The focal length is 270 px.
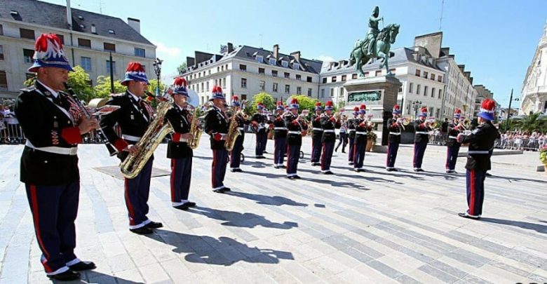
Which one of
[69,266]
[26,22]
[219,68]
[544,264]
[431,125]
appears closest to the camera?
[69,266]

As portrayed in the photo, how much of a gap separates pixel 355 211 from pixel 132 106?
4.23 metres

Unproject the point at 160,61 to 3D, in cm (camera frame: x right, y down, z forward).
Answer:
(-675, -483, 1634)

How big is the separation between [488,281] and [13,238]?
589 cm

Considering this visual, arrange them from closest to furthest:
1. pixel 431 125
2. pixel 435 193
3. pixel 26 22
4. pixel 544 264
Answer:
pixel 544 264, pixel 435 193, pixel 431 125, pixel 26 22

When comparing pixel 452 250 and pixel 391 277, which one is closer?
pixel 391 277

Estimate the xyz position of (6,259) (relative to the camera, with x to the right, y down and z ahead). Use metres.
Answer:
(-3.04, 1.34, 3.11)

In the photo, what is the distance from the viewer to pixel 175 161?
15.9 feet

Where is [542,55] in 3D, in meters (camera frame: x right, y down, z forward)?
(51.39, -16.48, 52.09)

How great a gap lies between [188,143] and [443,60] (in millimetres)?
65247

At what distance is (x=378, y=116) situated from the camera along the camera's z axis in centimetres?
1623

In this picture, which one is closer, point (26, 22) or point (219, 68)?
point (26, 22)

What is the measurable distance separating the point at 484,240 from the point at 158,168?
8.06 metres

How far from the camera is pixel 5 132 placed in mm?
14148

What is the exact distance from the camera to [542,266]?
11.3 ft

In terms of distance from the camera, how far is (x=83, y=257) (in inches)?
127

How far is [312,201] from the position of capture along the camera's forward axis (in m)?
5.79

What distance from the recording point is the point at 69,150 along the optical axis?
9.25 ft

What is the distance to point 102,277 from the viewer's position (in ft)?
9.44

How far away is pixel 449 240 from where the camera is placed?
4105 millimetres

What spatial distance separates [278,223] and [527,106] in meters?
88.1

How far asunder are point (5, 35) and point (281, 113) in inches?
1790

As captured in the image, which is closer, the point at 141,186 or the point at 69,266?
the point at 69,266
